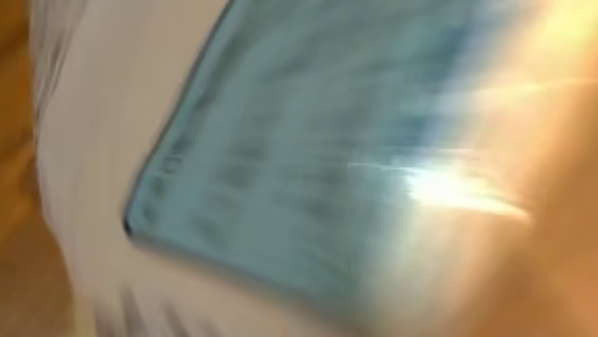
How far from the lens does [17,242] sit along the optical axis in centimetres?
24.0

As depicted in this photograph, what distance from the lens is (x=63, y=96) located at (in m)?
0.253

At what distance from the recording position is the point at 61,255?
0.817 ft

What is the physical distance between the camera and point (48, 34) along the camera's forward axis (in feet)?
0.830

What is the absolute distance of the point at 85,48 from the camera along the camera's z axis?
25.5cm

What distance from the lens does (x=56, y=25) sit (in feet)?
0.833

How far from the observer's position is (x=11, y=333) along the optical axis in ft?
0.772

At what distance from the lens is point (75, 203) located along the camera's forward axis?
0.249 meters
